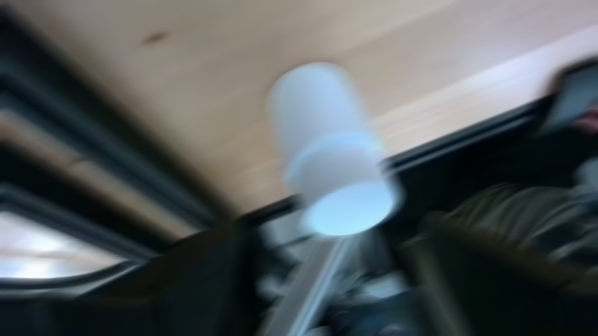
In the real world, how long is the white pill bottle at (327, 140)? 0.084 m
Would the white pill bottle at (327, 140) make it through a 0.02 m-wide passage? No
